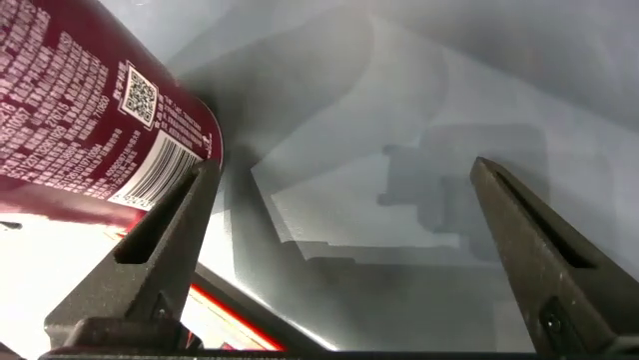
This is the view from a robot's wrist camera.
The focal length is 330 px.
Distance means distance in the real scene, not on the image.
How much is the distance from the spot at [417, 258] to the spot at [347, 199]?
3.6 cm

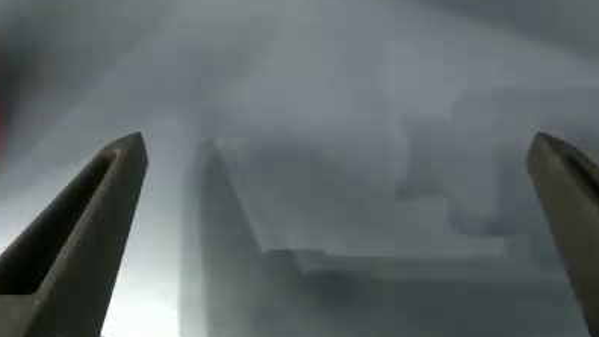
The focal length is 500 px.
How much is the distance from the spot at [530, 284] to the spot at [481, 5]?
9.0 cm

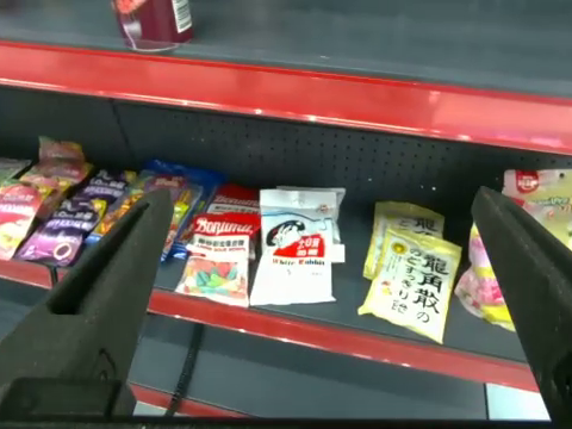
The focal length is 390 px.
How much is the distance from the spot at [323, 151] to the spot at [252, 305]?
31.6 cm

